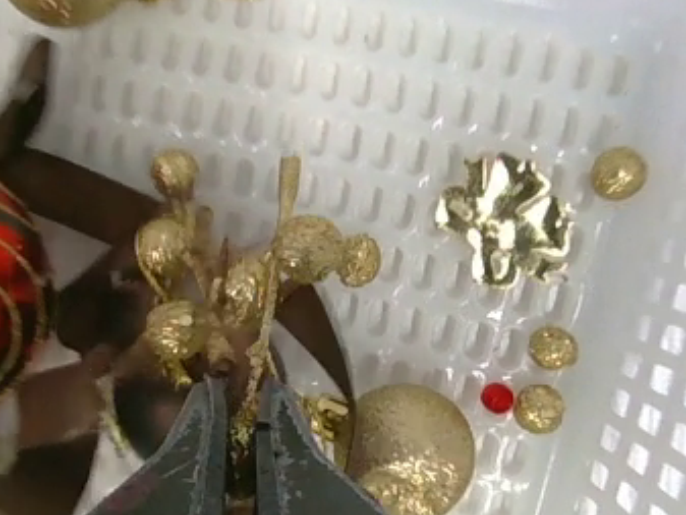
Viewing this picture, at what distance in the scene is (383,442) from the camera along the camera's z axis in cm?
20.7

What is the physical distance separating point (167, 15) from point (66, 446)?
0.127 m

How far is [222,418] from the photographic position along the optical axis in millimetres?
119

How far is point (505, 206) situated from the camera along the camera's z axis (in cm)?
22.3

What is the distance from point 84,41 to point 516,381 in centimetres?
15.9

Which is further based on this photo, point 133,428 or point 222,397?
point 133,428

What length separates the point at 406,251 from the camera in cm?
23.1

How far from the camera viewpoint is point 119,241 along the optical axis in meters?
0.222

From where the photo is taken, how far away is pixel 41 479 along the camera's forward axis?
216 mm

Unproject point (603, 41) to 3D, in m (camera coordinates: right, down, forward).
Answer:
(0.071, -0.059, 0.228)

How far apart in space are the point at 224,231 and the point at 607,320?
0.110 metres

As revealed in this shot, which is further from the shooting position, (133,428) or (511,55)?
(511,55)

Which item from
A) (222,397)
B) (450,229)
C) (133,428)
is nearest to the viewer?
(222,397)

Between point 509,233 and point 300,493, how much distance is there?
0.145m

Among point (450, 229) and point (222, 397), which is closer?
point (222, 397)

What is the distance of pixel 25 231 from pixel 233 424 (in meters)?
0.104

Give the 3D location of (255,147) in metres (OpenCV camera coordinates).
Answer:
(-0.026, -0.032, 0.232)

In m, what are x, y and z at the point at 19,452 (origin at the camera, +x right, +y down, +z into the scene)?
(-0.092, 0.056, 0.217)

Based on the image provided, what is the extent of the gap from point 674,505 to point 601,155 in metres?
0.091

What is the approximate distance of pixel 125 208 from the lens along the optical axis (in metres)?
0.224

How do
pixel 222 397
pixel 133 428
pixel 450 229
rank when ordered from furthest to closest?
1. pixel 450 229
2. pixel 133 428
3. pixel 222 397

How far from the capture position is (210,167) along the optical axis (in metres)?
0.234

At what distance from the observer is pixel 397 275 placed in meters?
0.232
